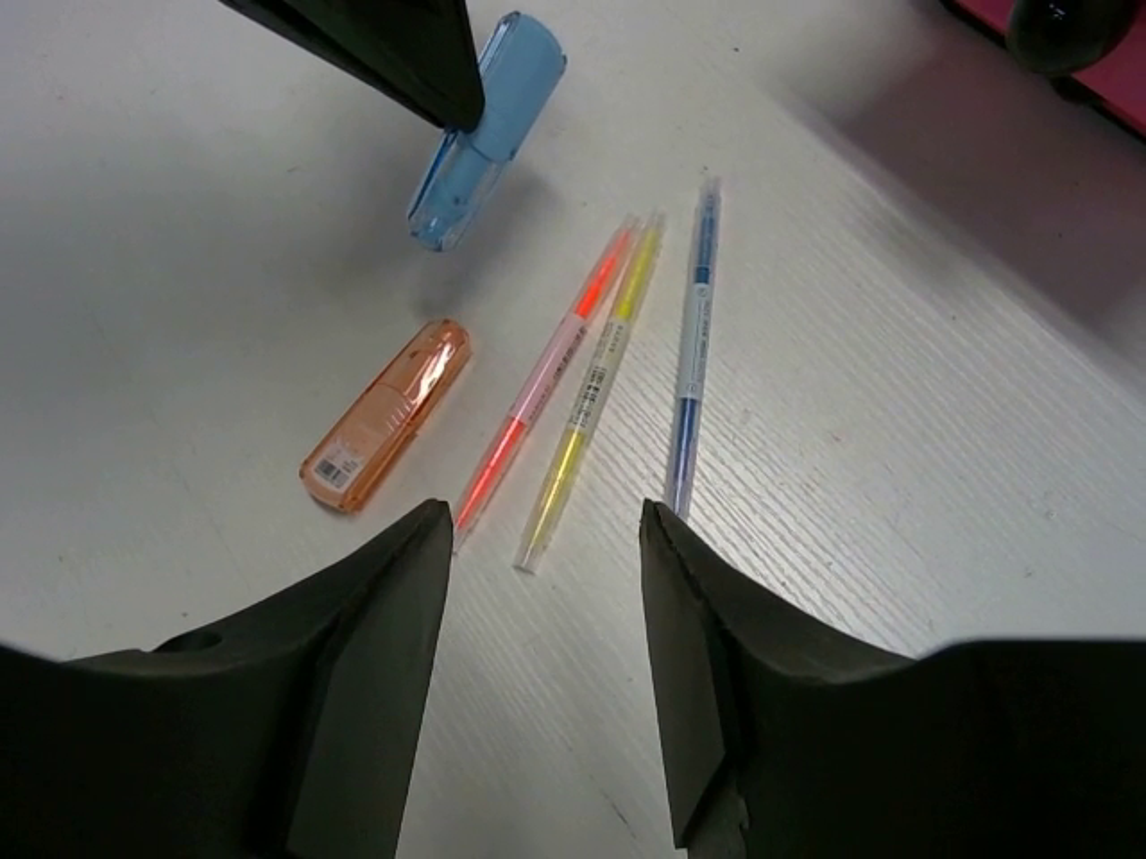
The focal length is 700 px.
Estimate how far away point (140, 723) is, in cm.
4.7
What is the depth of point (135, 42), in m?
0.361
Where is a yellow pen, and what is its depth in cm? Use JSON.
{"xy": [638, 272], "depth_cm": 27.9}
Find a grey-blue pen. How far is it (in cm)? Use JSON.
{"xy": [699, 299], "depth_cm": 27.0}
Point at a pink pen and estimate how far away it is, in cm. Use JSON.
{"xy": [566, 339], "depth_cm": 27.2}
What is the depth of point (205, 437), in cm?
28.3
